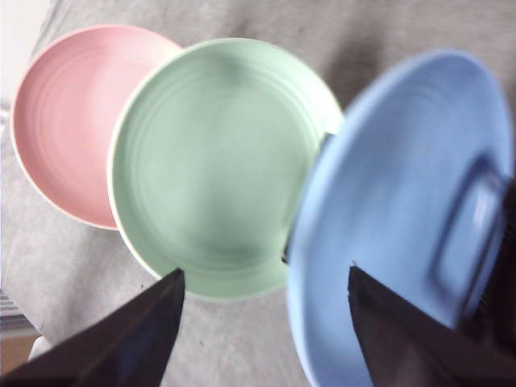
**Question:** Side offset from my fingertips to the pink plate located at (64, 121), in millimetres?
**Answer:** 199 millimetres to the left

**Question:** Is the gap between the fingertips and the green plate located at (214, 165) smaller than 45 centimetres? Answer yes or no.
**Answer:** yes

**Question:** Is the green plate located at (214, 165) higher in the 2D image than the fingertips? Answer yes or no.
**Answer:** yes

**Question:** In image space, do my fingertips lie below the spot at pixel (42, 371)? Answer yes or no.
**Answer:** no

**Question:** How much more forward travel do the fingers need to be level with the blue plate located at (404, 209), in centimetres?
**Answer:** 9.8 centimetres

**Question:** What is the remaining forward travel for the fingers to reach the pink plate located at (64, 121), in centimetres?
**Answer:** 26.1 centimetres

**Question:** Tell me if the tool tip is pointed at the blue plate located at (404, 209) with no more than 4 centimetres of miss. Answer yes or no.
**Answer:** no

